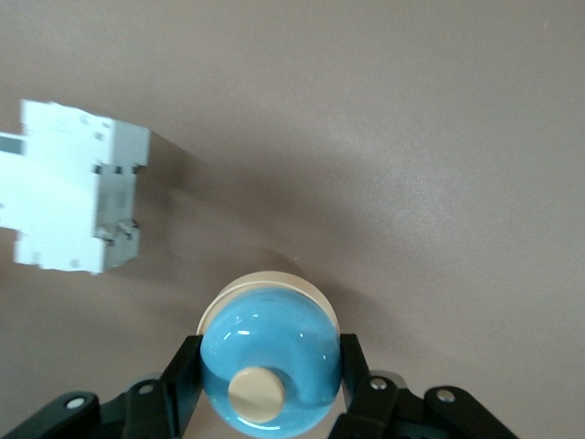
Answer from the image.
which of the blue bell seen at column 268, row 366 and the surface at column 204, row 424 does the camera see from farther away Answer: It would be the surface at column 204, row 424.
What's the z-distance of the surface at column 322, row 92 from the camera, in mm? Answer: Somewhere near 183 millimeters.
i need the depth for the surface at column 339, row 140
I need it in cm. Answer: It's 18.6 centimeters away.
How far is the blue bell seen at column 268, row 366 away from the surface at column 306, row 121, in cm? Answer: 12.2 centimeters or so.
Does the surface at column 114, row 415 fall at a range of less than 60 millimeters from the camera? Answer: No
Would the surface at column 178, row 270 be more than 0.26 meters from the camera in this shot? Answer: No
